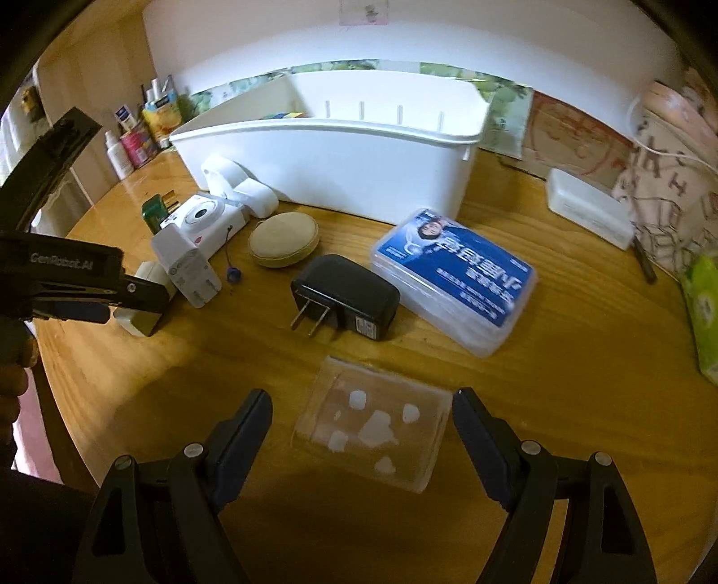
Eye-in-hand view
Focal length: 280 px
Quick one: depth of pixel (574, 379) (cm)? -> 13.7cm
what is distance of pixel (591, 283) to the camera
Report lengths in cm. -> 17.5cm
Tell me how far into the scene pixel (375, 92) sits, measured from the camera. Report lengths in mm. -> 292mm
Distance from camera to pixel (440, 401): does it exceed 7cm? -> yes
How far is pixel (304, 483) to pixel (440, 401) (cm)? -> 8.3cm
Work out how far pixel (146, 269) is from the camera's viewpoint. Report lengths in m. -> 0.170m
